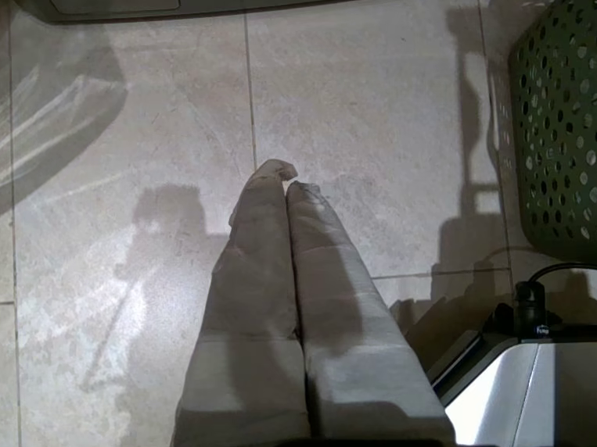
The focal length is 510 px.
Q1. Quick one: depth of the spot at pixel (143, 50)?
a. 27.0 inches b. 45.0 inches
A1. a.

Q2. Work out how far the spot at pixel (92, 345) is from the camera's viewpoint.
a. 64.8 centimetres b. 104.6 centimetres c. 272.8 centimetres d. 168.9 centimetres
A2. a.

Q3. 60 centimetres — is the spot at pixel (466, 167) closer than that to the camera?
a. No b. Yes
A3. a.

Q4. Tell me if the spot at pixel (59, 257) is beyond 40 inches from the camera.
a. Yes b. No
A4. b.

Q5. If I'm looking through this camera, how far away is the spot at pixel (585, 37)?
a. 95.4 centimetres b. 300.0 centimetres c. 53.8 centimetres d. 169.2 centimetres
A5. c.

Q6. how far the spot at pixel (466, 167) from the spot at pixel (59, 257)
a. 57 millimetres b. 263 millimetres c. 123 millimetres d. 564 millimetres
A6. d.

